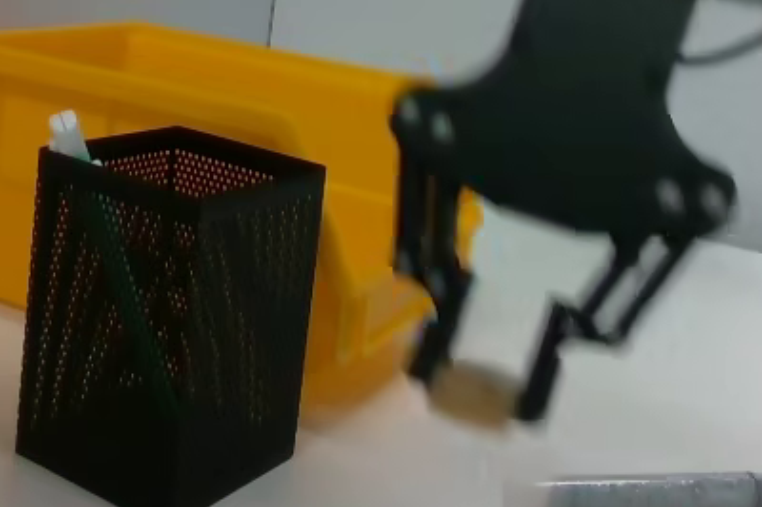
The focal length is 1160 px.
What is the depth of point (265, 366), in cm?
39.6
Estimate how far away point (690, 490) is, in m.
0.41
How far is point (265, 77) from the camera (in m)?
0.58
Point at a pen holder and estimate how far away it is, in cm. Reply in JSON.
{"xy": [172, 250], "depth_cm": 35.6}
